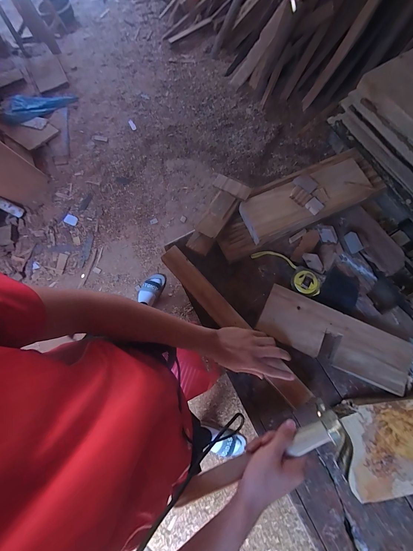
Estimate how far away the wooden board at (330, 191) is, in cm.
57.8
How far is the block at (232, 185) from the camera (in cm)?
55.4
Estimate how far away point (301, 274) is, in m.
0.576
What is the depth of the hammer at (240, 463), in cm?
39.1
